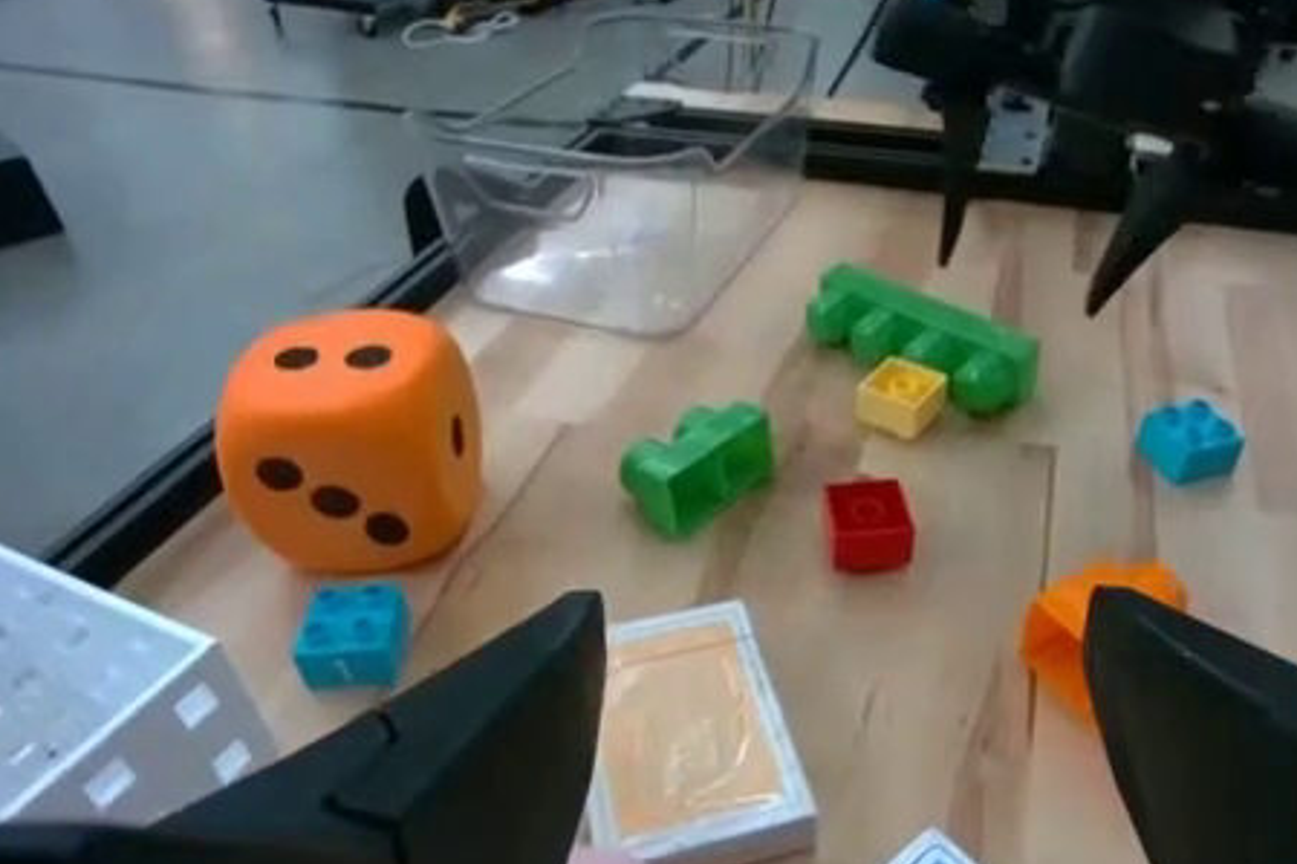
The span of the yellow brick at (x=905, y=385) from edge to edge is 37 mm.
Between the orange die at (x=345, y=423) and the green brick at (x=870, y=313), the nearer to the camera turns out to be the orange die.
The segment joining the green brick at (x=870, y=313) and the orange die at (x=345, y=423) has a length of 263 mm.
